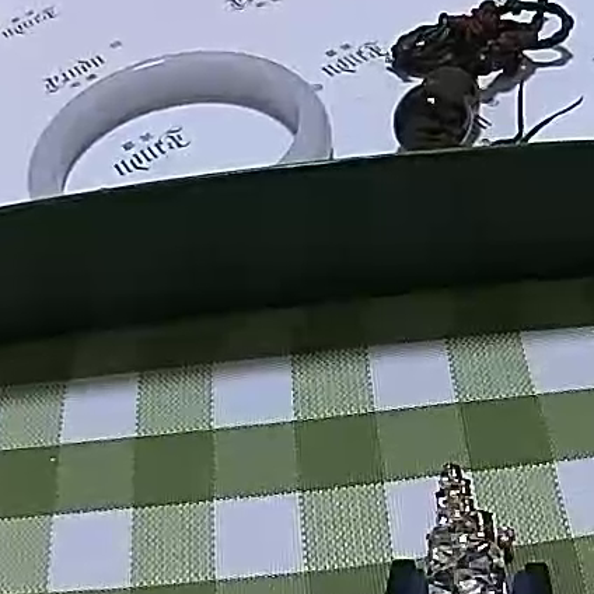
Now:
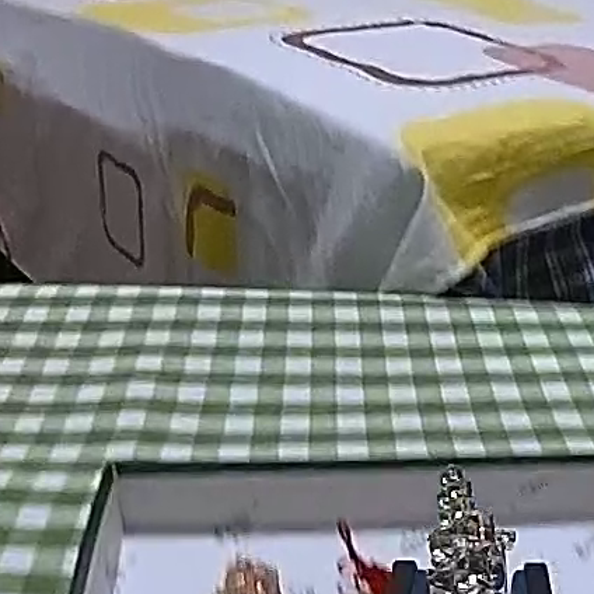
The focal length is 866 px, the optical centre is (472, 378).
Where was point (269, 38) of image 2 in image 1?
out of view
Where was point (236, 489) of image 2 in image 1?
out of view
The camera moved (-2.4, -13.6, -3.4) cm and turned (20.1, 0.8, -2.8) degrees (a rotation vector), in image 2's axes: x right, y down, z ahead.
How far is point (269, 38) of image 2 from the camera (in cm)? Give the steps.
In image 1: out of view, so can't triangulate
Estimated depth ≈ 76.7 cm
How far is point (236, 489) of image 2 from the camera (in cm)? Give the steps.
In image 1: out of view, so can't triangulate
Estimated depth ≈ 33.7 cm
